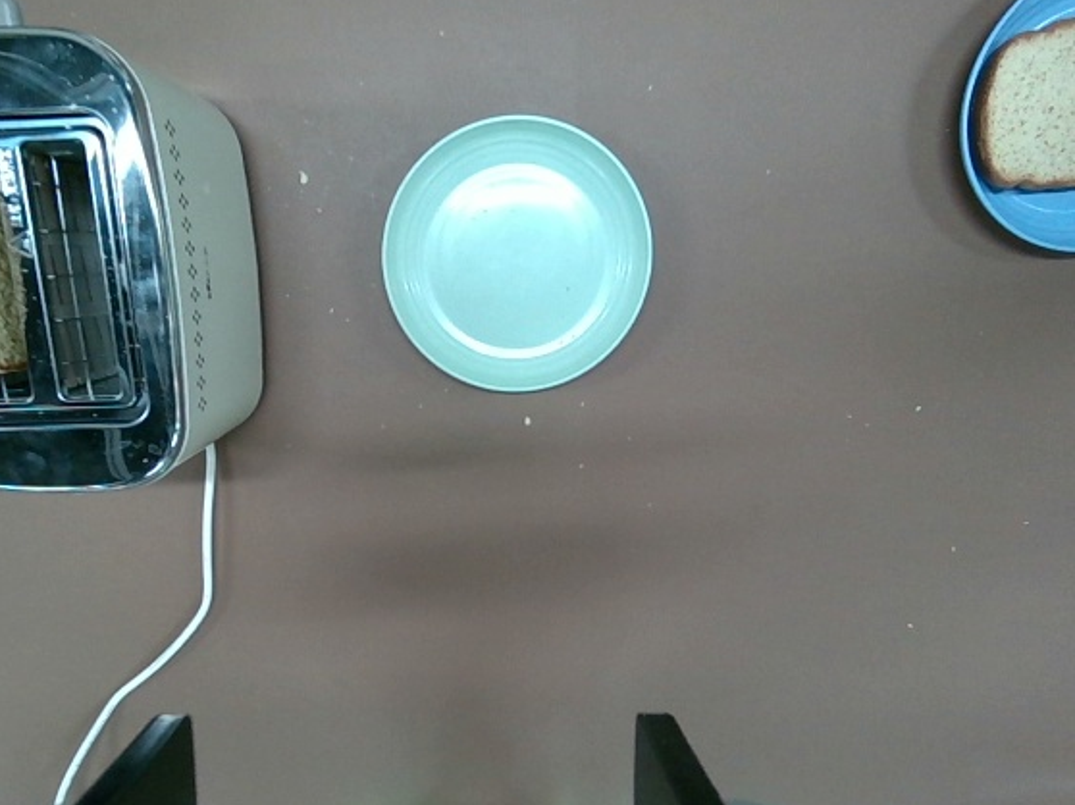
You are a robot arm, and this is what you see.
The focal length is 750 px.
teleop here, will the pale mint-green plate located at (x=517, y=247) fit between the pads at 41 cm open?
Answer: yep
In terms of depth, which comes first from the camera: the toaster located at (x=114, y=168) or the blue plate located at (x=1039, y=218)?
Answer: In the comparison between the toaster located at (x=114, y=168) and the blue plate located at (x=1039, y=218), the closer to the camera is the toaster.
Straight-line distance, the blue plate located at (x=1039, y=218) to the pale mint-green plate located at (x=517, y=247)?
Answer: The blue plate located at (x=1039, y=218) and the pale mint-green plate located at (x=517, y=247) are 0.389 m apart.
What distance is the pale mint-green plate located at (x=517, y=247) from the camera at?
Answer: Seen from the camera, the pale mint-green plate located at (x=517, y=247) lies at a depth of 0.566 m.
